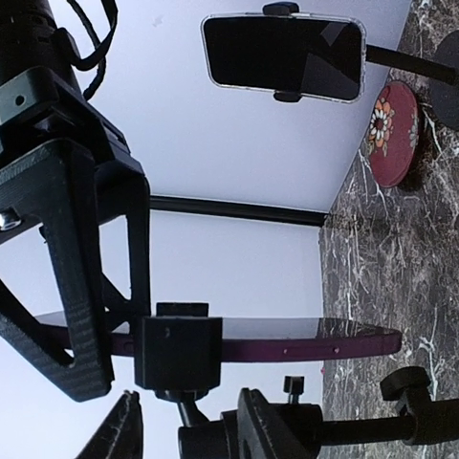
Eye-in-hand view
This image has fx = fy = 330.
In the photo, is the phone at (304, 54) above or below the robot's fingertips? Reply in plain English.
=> In the photo, the phone at (304, 54) is above the robot's fingertips.
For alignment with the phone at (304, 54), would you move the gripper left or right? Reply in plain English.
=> The phone at (304, 54) is positioned to the gripper's right.
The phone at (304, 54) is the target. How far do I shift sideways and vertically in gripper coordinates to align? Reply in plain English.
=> The in-plane displacement from the gripper axis to the phone at (304, 54) amounts to 0.10 m right and 0.13 m up.
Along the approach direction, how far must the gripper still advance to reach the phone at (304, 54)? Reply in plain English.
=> Moving straight along its axis, the tool tip reaches the level of the phone at (304, 54) after 0.21 m.
